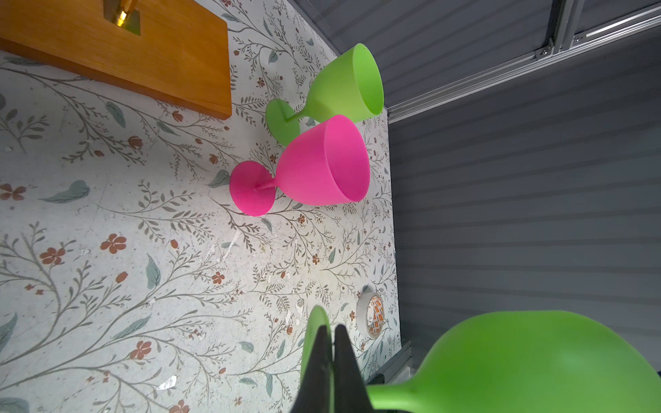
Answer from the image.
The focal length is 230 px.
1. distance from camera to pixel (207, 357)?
10.3 inches
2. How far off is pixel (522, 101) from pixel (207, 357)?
34.6 inches
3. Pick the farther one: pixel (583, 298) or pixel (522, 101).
pixel (522, 101)
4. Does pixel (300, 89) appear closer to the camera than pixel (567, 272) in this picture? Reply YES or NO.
YES
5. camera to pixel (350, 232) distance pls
20.8 inches
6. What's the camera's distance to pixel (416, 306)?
28.9 inches
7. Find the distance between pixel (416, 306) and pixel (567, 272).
14.8 inches
